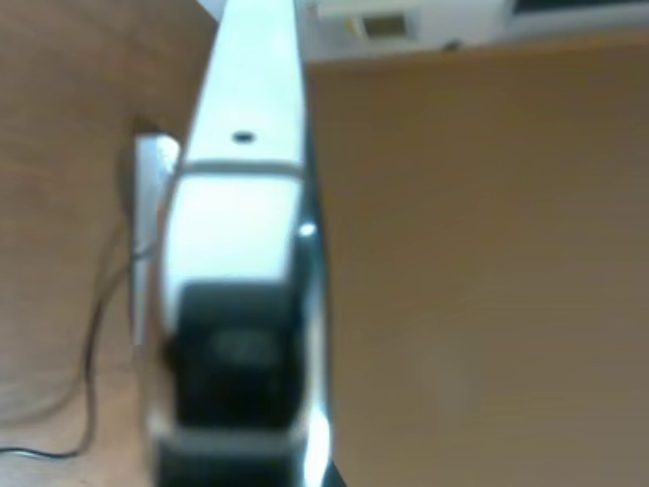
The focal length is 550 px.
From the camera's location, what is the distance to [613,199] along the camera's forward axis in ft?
2.518

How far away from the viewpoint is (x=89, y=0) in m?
0.436

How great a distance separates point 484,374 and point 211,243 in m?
0.748

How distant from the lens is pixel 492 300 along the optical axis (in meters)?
0.768

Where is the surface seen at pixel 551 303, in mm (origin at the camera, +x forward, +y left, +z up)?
(753, -297, -80)

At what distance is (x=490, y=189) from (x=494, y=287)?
138 millimetres

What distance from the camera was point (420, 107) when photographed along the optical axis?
0.843 meters

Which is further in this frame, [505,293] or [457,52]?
[457,52]

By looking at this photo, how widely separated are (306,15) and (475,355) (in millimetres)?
504

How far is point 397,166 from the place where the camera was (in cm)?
83.4

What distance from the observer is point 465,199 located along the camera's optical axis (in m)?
0.803

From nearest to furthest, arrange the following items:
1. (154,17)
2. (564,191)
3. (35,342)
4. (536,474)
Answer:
1. (35,342)
2. (154,17)
3. (536,474)
4. (564,191)

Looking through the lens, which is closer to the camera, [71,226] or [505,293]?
[71,226]

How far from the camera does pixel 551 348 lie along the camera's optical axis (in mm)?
743

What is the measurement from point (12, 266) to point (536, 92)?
73.3 cm

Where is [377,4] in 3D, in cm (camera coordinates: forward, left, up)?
(67.7, -6.3, 29.4)

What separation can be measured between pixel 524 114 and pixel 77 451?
717mm

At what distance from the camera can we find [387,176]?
0.834 m

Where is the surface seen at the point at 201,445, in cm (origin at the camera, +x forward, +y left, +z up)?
(5.6, 1.3, -2.1)

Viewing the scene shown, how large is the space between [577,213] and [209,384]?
799mm

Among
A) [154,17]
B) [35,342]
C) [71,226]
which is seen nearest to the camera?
[35,342]

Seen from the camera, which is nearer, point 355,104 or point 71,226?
point 71,226

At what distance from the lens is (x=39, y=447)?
1.239ft
